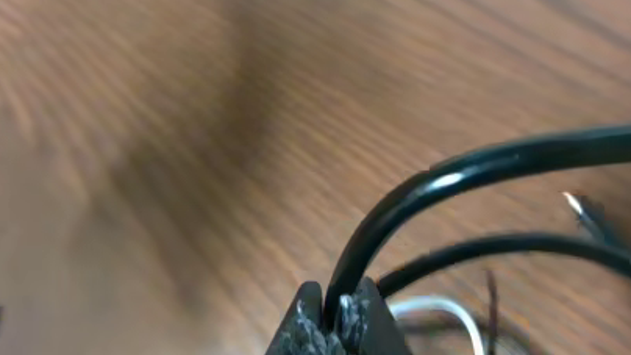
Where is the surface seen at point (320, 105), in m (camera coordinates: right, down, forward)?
(0.003, -0.038, 0.266)

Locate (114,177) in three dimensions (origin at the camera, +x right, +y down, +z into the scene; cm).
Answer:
(-11.9, 0.0, 30.4)

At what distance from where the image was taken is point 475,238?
215 millimetres

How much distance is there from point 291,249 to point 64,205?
0.516ft

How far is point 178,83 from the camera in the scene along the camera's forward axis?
0.310 meters

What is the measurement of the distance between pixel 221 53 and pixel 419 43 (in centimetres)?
12.1

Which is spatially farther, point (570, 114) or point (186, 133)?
point (186, 133)

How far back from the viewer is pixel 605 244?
0.642 ft

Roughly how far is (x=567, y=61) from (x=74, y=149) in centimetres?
28.9

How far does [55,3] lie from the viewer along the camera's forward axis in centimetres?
38.7

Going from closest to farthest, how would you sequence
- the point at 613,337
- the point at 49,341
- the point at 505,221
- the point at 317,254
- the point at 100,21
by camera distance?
the point at 613,337 → the point at 505,221 → the point at 317,254 → the point at 49,341 → the point at 100,21

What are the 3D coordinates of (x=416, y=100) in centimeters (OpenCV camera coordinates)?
(4.9, -3.8, 24.5)

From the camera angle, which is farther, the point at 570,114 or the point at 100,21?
the point at 100,21

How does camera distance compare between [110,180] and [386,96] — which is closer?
[386,96]

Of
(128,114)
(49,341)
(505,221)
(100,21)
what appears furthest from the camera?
(100,21)

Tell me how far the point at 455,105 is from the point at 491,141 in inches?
0.99

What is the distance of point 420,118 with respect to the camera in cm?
24.2

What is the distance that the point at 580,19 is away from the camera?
22.7 centimetres

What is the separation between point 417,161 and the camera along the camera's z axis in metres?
0.235

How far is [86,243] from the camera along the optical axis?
0.970ft

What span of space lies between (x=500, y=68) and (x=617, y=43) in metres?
0.050

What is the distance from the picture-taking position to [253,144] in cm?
27.4

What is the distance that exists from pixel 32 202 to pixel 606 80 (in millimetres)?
330
